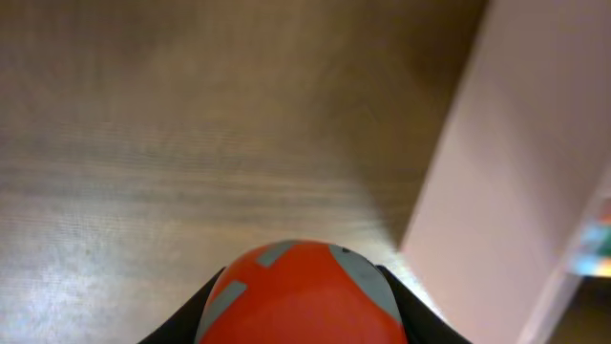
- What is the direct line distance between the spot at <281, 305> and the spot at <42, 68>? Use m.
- 0.19 meters.
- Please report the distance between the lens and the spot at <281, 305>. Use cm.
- 7 centimeters.
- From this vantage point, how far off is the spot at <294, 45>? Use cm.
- 17 centimeters.
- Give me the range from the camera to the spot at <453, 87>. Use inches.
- 7 inches.
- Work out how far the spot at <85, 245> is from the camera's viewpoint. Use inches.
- 8 inches.
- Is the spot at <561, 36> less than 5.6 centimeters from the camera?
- No.
